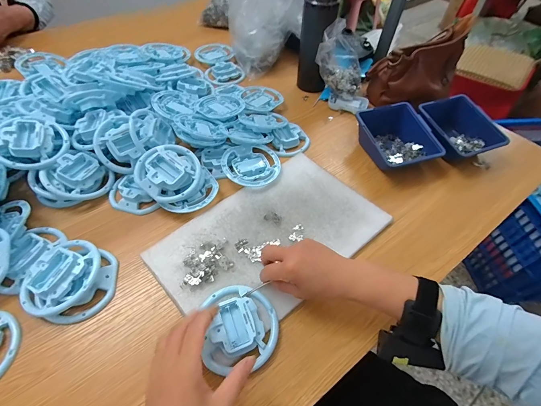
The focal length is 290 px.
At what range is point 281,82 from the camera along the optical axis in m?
0.728

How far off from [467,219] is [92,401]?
23.19 inches

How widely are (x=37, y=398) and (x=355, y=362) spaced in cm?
36.5

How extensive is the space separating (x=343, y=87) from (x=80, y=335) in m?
0.653

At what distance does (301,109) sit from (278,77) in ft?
0.481

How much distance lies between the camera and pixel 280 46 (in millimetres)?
738

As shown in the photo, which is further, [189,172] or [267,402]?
[189,172]

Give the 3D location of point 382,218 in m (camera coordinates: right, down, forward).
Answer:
(0.184, 0.026, 0.471)

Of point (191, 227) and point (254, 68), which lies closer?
point (191, 227)

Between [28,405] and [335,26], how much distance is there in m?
0.751

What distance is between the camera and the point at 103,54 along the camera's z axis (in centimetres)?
67.1

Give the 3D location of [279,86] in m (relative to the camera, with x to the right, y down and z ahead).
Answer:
(0.024, -0.291, 0.715)

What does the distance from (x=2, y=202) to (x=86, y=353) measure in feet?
0.974

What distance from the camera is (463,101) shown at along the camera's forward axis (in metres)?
0.570

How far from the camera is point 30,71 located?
602 mm

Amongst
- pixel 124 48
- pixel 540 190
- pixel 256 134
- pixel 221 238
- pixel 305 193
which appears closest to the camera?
pixel 221 238

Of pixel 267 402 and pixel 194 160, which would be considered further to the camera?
pixel 194 160

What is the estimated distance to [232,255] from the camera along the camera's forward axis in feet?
1.391

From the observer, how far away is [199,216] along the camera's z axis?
46.5 centimetres

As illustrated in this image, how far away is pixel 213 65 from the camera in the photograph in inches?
29.16

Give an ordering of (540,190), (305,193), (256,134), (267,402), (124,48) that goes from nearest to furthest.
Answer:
1. (267,402)
2. (305,193)
3. (256,134)
4. (124,48)
5. (540,190)

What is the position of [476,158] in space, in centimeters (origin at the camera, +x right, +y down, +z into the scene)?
(40.5, -8.6, 56.0)

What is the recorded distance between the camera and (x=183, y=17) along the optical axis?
3.044 ft
